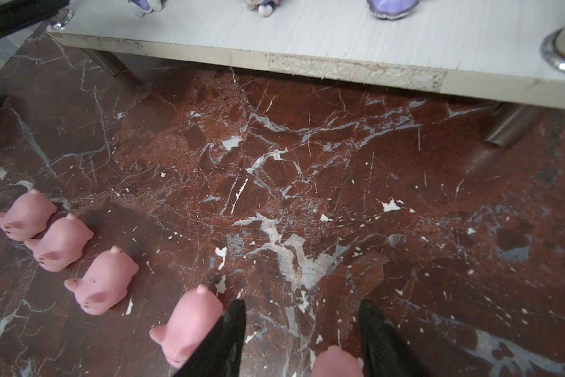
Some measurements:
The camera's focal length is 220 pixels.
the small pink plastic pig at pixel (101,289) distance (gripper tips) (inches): 7
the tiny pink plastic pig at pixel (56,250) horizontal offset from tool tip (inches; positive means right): -8
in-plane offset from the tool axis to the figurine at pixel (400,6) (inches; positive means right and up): (2, 5)
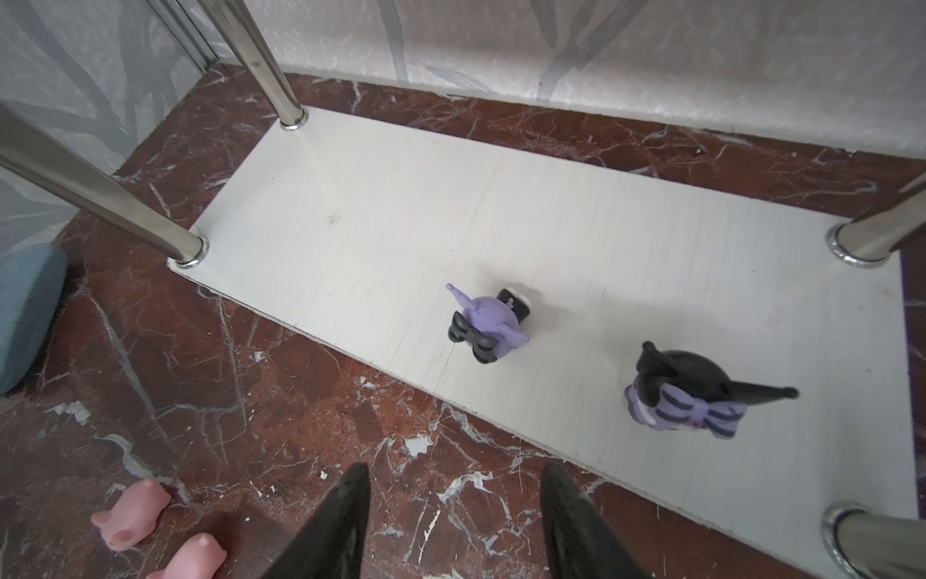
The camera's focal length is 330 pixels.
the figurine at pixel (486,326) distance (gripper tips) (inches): 4
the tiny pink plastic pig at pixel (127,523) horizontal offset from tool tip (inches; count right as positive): -9
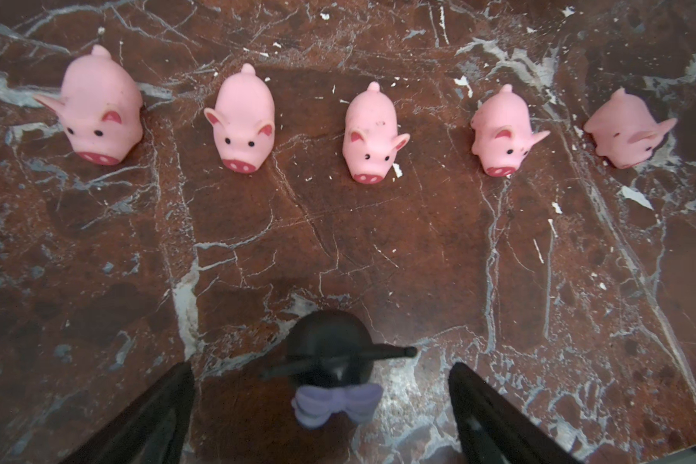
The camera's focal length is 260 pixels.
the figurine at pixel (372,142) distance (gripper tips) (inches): 4
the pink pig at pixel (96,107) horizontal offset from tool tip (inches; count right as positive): -4
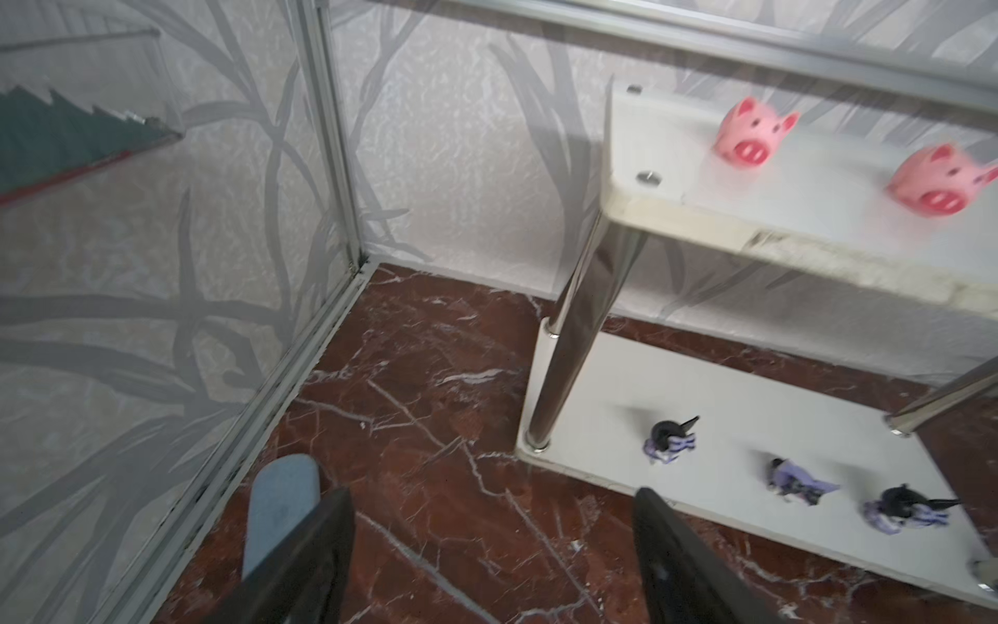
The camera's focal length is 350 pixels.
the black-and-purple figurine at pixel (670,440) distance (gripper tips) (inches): 12
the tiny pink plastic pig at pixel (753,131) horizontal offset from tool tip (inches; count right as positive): 6
